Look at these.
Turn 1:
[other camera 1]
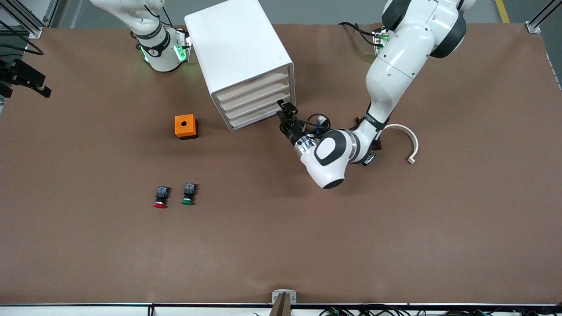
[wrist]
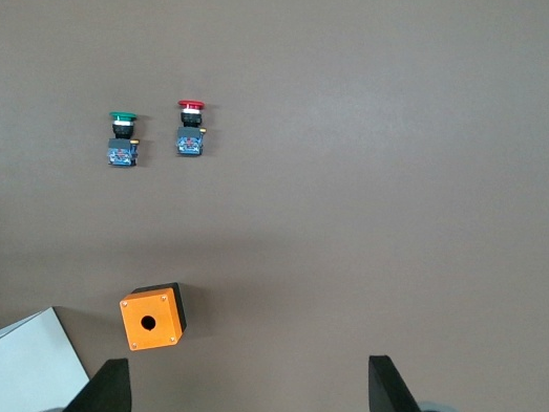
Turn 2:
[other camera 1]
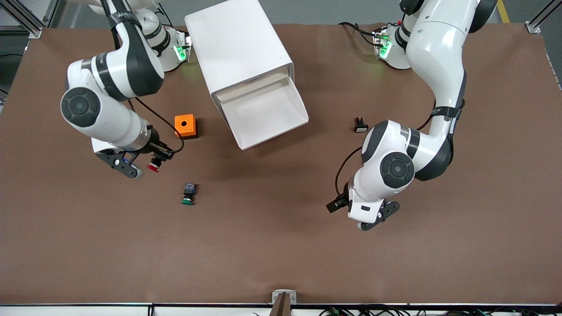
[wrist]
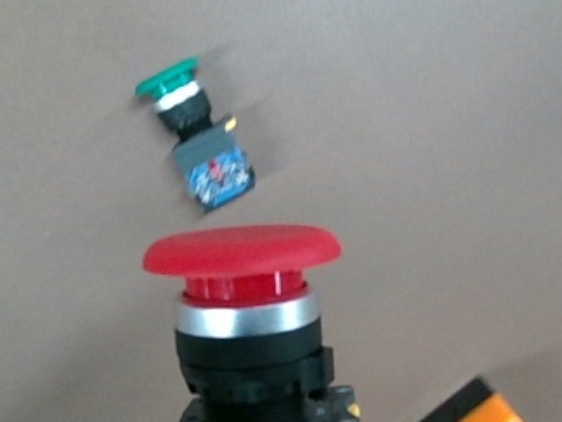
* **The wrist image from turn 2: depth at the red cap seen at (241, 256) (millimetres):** 123
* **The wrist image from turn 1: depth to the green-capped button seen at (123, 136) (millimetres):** 606
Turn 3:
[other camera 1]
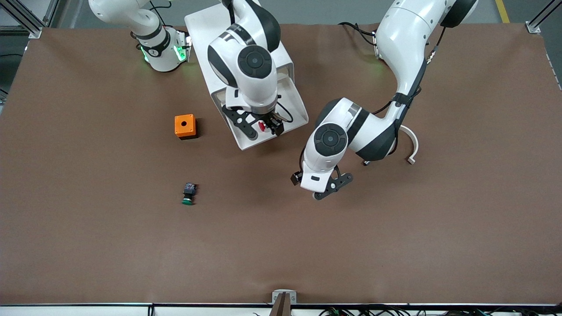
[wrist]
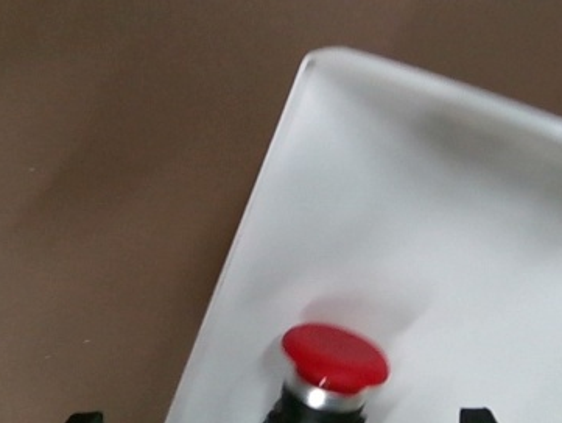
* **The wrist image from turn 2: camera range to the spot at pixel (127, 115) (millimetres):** 395
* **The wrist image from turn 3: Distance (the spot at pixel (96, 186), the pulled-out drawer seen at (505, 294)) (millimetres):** 242
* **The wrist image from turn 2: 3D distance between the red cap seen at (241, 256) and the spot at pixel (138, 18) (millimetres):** 296
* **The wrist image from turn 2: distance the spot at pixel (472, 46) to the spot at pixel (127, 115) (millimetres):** 204
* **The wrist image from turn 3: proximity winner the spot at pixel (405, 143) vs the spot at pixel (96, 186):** spot at pixel (405, 143)
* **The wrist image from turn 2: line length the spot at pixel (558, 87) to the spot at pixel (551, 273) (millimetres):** 115
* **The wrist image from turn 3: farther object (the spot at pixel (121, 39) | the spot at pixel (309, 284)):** spot at pixel (121, 39)
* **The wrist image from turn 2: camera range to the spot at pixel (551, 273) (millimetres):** 421
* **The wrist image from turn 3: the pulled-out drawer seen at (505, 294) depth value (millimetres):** 233
